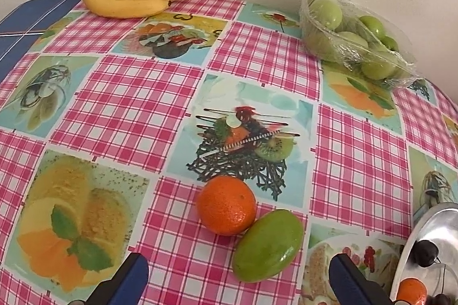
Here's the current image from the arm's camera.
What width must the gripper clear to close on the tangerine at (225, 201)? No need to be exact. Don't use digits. Four centimetres.
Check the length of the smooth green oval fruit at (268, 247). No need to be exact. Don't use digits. Six centimetres.
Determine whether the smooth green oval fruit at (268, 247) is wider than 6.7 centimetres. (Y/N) N.
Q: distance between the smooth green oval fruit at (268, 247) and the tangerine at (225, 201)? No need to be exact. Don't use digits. Four centimetres.
